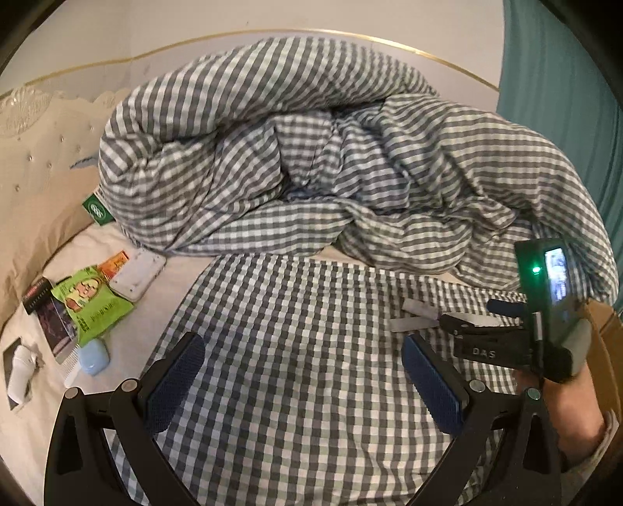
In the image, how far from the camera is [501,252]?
346mm

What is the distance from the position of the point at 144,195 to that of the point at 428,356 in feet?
1.04

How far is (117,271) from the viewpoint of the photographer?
31.7 centimetres

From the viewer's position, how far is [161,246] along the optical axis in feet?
1.08

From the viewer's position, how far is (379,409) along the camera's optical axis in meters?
0.23

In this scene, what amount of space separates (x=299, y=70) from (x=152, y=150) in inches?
8.46

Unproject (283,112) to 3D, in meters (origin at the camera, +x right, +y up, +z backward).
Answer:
(-0.027, 0.224, -0.297)

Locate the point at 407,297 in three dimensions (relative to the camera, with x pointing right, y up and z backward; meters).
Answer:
(0.170, -0.049, -0.360)

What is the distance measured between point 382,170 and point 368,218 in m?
0.08

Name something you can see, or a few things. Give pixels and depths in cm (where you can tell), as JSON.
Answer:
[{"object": "cardboard box", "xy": [606, 339]}, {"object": "beige pillow", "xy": [35, 202]}, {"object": "tube", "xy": [419, 308], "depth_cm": 32.4}, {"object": "green snack packet", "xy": [92, 308]}, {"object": "bunched checked duvet", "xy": [312, 164], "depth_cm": 36.5}, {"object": "dark booklet", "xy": [51, 315]}]

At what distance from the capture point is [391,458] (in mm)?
180

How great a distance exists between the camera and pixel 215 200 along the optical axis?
1.113 ft

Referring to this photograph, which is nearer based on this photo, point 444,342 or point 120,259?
point 444,342

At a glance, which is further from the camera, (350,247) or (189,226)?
(350,247)

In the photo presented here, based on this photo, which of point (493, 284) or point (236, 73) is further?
point (493, 284)

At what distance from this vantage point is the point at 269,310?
1.070 feet

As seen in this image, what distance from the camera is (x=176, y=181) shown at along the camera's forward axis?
0.27m

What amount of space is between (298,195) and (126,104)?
0.33m
